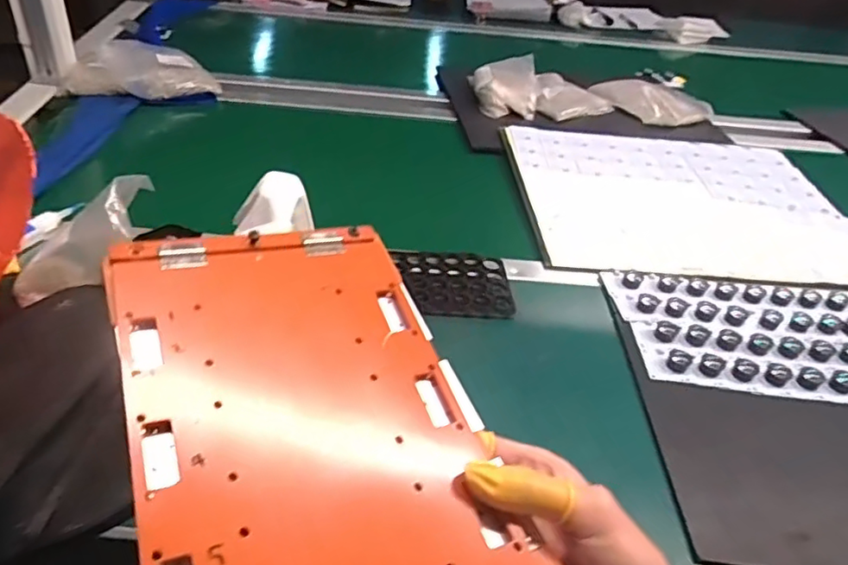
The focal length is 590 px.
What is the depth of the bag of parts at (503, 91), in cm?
109.6
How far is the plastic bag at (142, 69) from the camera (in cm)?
107.0
